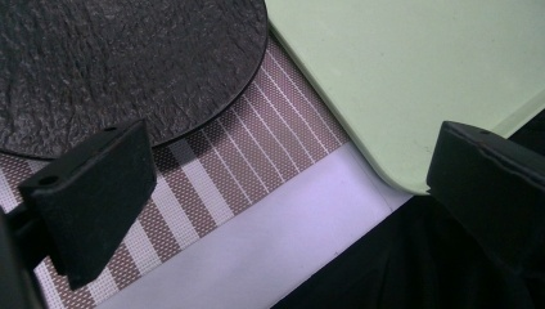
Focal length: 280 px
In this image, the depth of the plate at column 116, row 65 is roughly 18cm.
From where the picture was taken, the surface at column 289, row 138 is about 19cm away.
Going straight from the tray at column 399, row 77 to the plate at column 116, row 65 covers 21cm.
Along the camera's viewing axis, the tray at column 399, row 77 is 22cm out.
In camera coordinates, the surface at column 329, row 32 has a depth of 23cm.
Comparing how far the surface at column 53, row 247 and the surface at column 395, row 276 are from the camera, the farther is the surface at column 395, row 276.
